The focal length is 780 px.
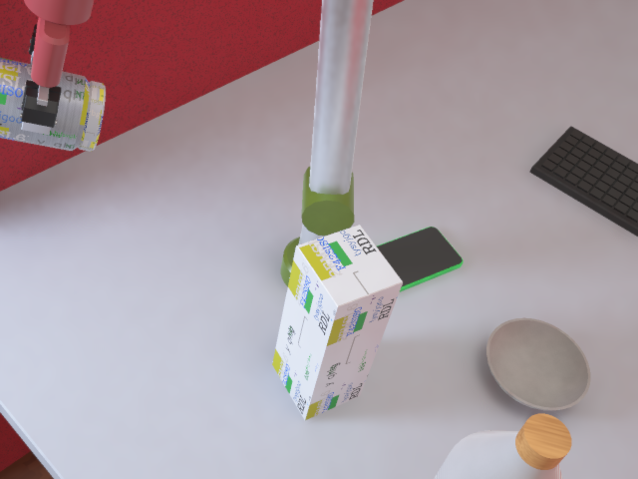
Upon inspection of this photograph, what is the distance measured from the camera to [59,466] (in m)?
0.737

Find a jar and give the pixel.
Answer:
(72,109)

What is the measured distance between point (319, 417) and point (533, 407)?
22.7 centimetres

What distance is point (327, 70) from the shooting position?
0.690 metres

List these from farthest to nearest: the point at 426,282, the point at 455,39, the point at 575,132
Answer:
the point at 455,39 → the point at 575,132 → the point at 426,282

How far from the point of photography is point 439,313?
0.925m

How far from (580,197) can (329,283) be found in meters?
0.552

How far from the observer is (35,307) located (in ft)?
2.776

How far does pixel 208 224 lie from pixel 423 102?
1.362 feet

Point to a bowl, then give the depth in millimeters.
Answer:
(537, 364), 894 millimeters

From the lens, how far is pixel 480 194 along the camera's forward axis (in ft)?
3.520

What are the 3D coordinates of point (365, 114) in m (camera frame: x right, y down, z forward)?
(0.068, -0.183, 1.148)

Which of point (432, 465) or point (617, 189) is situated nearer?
point (432, 465)

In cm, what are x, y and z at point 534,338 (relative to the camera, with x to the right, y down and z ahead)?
(25.0, 11.5, 90.7)

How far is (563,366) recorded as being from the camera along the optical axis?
35.06 inches

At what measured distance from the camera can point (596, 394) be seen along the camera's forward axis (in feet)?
2.900

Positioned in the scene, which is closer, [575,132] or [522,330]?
[522,330]

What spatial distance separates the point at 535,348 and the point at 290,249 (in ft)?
1.003

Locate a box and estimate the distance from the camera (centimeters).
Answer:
[333,319], 67.3 centimeters

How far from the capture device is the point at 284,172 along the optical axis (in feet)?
3.420
